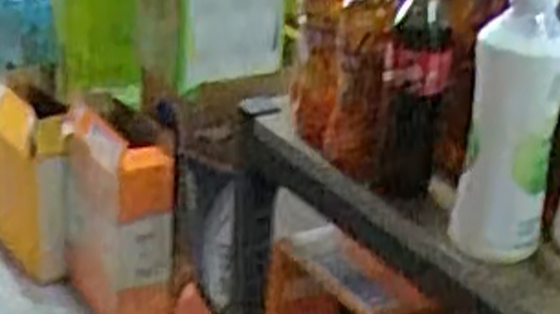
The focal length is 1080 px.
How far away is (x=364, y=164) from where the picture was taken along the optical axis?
1204 mm

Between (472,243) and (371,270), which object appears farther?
(371,270)

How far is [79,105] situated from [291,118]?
81.9 centimetres

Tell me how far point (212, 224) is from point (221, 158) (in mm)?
179

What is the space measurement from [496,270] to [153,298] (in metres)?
1.512

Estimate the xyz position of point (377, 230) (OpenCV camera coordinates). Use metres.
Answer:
(0.091, 0.069, 1.013)

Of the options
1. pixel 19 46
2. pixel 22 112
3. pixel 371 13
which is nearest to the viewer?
pixel 371 13

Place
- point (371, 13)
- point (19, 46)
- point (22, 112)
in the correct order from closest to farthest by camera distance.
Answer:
point (371, 13)
point (22, 112)
point (19, 46)

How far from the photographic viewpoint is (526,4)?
40.05 inches

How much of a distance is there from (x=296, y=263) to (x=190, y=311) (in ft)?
1.698

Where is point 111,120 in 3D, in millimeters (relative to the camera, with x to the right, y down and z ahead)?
(-331, -72, 2130)

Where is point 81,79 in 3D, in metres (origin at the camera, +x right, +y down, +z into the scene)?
(-0.399, -0.155, 2.187)

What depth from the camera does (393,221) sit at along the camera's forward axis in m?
1.042

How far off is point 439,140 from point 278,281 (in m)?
0.261

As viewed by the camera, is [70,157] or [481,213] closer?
[481,213]

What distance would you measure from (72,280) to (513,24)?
5.411 ft

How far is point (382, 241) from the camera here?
1025mm

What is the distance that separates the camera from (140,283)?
2.349 metres

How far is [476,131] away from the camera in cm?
109.4

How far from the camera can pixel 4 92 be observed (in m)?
2.086

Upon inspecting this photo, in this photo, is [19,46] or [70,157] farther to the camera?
[19,46]

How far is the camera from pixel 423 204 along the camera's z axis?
1.132 meters

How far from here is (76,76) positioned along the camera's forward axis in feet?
7.215
